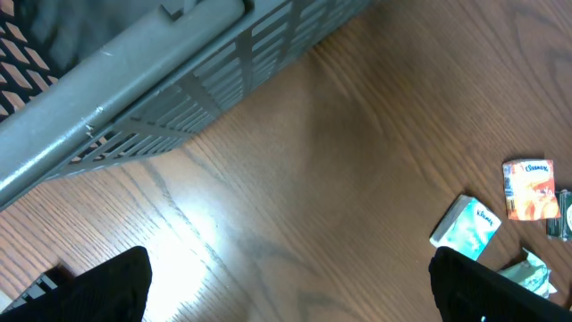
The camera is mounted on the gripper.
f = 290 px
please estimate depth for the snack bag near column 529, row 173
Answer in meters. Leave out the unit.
0.353
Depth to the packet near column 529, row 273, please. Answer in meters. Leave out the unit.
0.356
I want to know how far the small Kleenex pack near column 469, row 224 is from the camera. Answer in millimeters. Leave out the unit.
347
